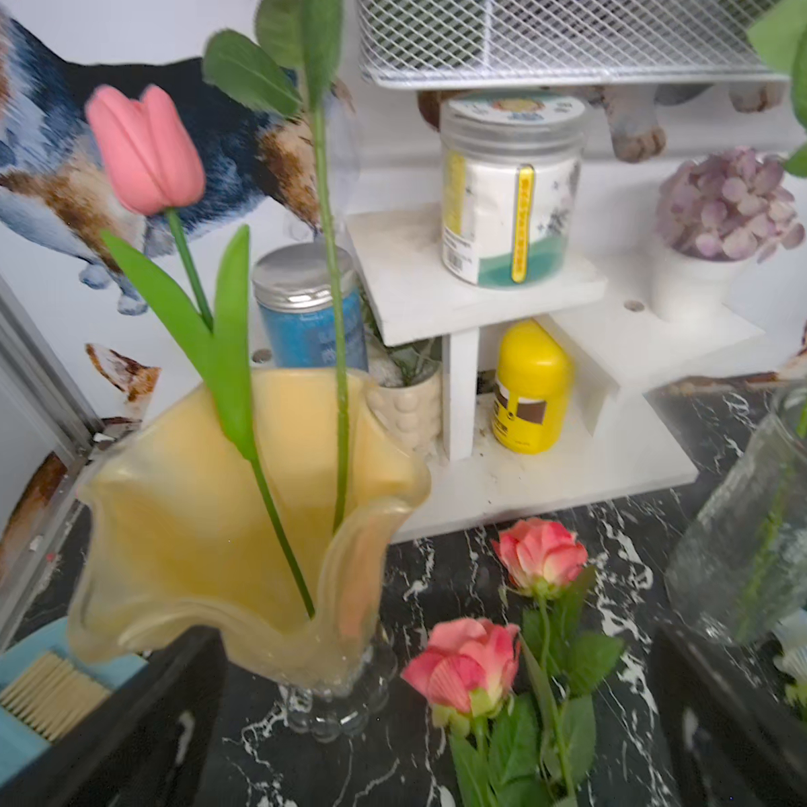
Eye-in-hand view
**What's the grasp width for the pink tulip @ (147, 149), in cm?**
About 3.3 centimeters.

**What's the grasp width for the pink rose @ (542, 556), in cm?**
About 6.2 centimeters.

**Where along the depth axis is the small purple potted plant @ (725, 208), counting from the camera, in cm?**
About 30.8 centimeters.

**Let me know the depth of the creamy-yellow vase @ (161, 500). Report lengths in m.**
About 0.214 meters.

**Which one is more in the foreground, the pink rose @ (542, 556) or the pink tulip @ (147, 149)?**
The pink tulip.

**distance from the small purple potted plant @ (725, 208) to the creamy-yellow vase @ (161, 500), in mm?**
About 379 millimeters.

